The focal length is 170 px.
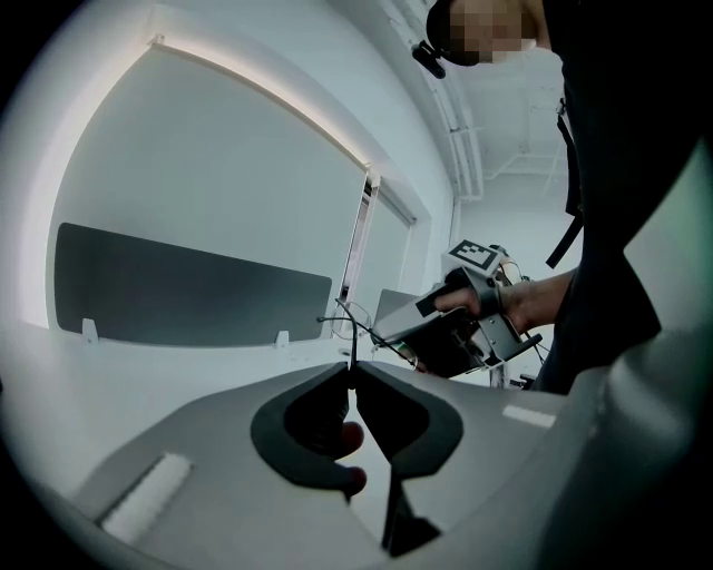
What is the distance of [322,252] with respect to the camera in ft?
2.799

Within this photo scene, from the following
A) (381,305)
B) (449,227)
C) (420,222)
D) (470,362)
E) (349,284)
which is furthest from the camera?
(449,227)

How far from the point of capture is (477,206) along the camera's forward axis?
2249 millimetres

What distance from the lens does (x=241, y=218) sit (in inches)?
21.22

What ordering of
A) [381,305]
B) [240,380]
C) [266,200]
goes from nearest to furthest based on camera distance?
[240,380] < [266,200] < [381,305]

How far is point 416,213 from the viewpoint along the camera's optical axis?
5.018 feet

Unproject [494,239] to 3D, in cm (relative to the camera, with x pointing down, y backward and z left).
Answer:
(-63.0, -204.8, -203.1)

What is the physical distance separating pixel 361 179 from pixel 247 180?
70.9cm

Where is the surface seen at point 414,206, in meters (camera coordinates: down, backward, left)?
(-0.702, -1.430, -0.534)

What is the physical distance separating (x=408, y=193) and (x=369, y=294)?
2.962 feet

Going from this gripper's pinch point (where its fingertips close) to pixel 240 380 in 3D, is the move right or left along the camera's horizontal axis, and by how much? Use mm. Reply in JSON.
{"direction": "left", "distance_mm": 258}

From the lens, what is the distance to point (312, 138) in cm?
70.2

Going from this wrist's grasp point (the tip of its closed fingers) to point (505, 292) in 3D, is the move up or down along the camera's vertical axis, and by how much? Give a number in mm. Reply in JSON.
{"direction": "up", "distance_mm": 42}

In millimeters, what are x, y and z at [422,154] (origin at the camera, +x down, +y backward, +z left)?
(-1230, -1317, -628)

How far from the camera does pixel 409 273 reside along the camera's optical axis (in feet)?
5.148

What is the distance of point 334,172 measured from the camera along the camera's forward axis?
2.756 feet

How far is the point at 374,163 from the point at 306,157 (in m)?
0.524

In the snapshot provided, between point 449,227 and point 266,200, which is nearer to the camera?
point 266,200

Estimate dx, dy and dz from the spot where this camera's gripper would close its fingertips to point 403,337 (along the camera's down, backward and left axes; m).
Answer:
(0.009, -0.067, -0.044)

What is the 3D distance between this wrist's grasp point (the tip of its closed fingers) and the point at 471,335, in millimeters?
121

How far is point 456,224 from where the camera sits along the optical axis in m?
2.187

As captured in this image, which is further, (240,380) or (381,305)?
(381,305)

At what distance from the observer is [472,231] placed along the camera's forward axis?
2.222 meters

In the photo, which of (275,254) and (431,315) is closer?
(431,315)

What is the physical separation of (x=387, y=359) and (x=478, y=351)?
1.594 feet

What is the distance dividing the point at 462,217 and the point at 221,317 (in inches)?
120.19

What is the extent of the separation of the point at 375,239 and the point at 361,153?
0.624 metres
